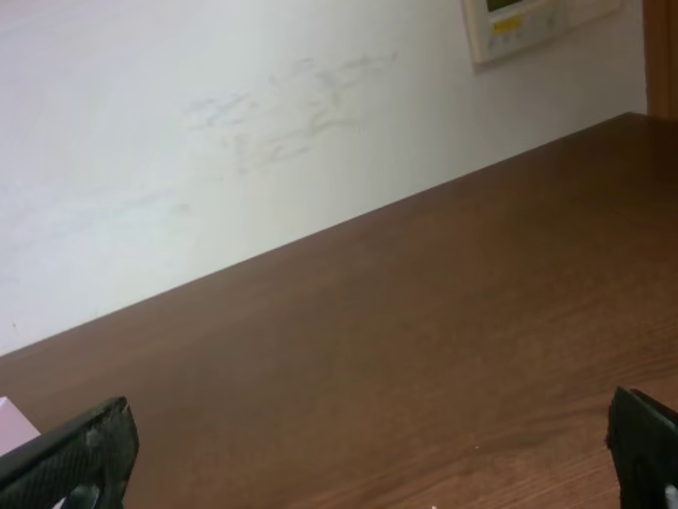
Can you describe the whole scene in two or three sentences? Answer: A mostly bare brown surface meets a white wall along a slanted edge, and the wall has some scuffed patches. A pale device with a small screen and a yellow label is partly visible on the wall at the top right. Dark gripper fingers reach in from both lower corners, with a pale pink object partly in view at the left.
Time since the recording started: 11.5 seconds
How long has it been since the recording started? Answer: It has been 11.5 seconds since the recording started.
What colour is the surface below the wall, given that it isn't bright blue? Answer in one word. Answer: Brown
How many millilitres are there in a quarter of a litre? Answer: 250 millilitres
Check if pixel (367, 338) is closer to camera than pixel (592, 396). Answer: No.
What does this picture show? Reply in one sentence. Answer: It shows a brown surface against a scuffed white wall, with dark gripper fingers at the lower corners and part of a control panel at the top right.
Quick one: depth of pixel (17, 381)? Tell me briefly. Answer: The camera sees pixel (17, 381) at a depth of 539 mm.
Estimate the distance from the camera to the wall panel near (527, 21). Answer in a sentence. Answer: Along the camera's viewing axis, the wall panel near (527, 21) is 570 mm out.
